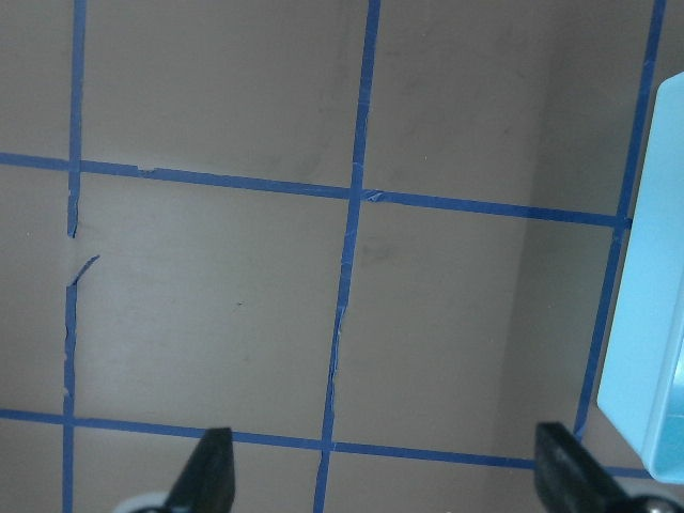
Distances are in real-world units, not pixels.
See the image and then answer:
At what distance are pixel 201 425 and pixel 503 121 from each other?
393 millimetres

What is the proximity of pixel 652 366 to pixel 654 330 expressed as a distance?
0.027 meters

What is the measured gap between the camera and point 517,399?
468mm

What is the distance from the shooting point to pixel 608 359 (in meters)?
0.451

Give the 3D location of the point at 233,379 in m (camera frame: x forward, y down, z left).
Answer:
(0.463, 0.119, 0.108)

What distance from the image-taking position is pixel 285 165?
1.412ft

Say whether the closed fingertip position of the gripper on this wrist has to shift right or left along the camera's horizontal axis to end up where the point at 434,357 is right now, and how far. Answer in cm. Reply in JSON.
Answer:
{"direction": "right", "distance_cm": 6.9}

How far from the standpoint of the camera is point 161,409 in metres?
0.467

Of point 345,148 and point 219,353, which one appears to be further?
point 219,353

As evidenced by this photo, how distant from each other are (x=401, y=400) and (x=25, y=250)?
1.209ft

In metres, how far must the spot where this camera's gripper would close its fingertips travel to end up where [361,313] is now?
0.293

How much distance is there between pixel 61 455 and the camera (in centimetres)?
47.4

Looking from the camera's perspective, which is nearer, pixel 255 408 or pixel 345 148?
pixel 345 148

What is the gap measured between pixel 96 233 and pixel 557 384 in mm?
445

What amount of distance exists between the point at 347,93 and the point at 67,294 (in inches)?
12.17

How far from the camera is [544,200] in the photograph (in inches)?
17.21

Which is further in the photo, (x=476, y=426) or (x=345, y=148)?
(x=476, y=426)

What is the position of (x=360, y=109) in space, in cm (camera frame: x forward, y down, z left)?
(42.3, -12.3, -1.0)

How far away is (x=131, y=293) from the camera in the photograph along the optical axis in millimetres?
448

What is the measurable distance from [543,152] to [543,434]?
343 mm

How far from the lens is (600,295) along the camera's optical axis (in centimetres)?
45.2

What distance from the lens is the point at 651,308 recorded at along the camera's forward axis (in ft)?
1.290

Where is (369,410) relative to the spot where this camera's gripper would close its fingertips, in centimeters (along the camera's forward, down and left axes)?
(30.9, 9.0, -0.9)

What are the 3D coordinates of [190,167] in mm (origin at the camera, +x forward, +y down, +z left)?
(430, -75, 137)

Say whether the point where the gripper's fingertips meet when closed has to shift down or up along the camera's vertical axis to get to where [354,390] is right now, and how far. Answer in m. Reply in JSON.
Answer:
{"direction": "down", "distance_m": 0.069}
